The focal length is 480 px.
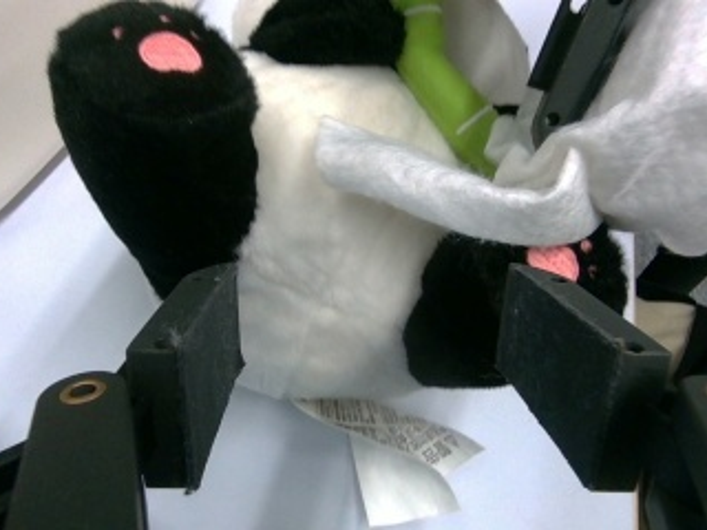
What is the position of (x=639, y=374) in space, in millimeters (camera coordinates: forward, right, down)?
(64, 37, 14)

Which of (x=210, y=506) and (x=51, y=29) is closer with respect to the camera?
(x=210, y=506)

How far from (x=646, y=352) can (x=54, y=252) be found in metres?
0.240

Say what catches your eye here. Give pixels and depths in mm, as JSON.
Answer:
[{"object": "wipe", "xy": [436, 182], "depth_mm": 112}, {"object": "green leaf", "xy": [436, 76], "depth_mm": 149}, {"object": "panda", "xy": [325, 246], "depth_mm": 134}, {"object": "white tag", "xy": [392, 431], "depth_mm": 202}]

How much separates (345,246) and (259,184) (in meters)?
0.030

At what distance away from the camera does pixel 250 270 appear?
141 millimetres

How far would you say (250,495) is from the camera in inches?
7.27

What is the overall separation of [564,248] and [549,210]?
0.019 metres

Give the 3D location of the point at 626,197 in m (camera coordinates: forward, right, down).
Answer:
(0.106, 0.059, -0.015)

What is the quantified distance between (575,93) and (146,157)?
3.95 inches

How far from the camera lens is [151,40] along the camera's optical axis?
0.374 feet

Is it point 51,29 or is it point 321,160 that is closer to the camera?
point 321,160

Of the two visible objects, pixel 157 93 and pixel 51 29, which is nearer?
pixel 157 93

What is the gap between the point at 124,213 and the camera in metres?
0.126

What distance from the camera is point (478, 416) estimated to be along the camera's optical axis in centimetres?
21.5

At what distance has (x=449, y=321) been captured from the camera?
133 millimetres

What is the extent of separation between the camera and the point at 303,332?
14.6cm

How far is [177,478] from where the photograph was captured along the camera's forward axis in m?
0.071
